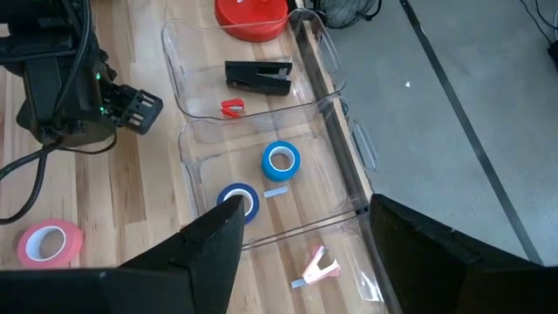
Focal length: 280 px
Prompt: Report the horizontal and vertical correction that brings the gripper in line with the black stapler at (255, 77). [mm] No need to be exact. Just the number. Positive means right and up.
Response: -63, 14

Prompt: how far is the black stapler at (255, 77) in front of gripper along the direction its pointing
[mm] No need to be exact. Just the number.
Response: 416

